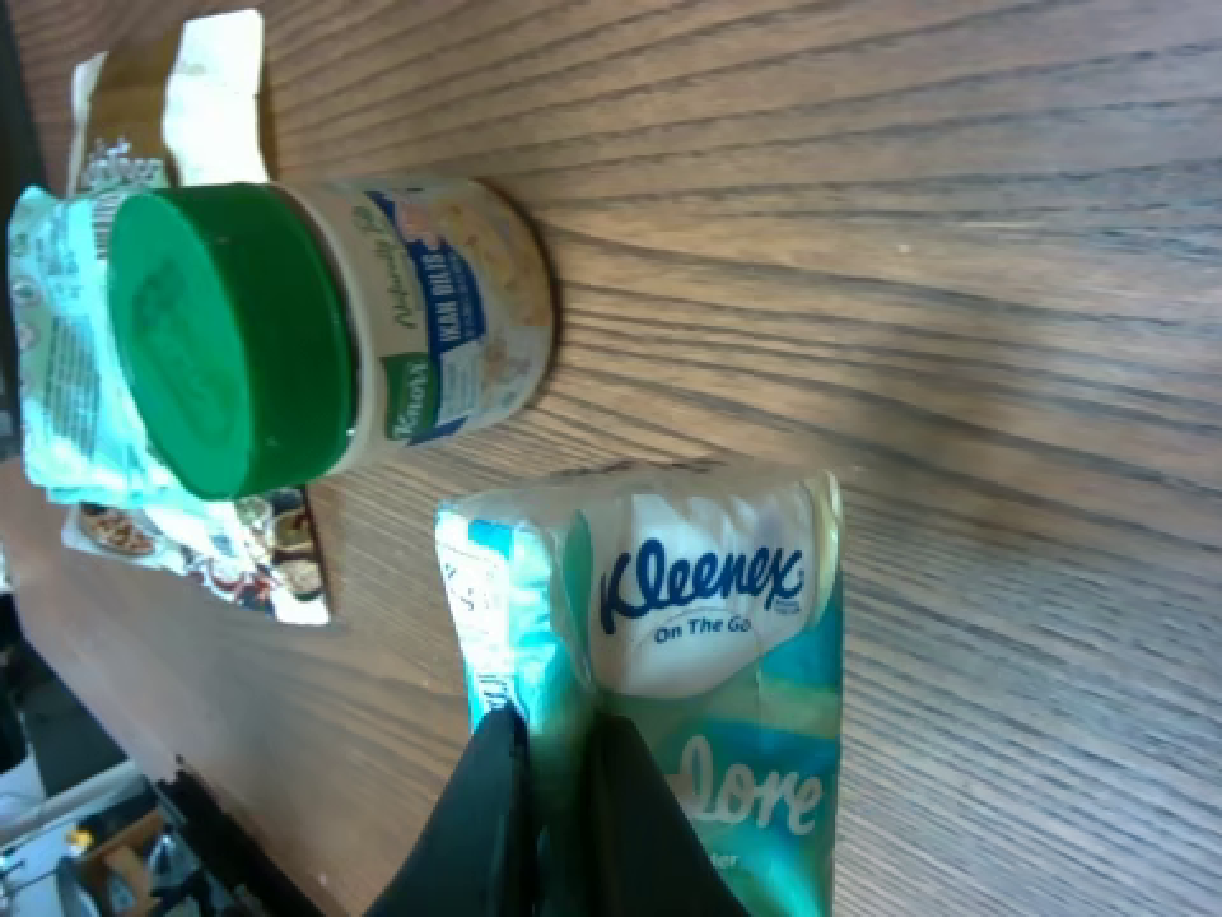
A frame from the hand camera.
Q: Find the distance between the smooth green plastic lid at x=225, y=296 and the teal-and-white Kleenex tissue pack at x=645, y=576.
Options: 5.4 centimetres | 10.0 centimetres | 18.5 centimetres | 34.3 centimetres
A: 10.0 centimetres
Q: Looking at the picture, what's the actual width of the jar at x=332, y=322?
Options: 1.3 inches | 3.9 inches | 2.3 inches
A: 2.3 inches
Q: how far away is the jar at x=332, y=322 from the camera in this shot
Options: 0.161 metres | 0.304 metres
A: 0.161 metres
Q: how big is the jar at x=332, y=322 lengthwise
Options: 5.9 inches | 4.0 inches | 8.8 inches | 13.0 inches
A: 4.0 inches
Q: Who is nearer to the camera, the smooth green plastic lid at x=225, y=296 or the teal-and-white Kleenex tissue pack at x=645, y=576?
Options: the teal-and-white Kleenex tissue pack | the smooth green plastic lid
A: the teal-and-white Kleenex tissue pack
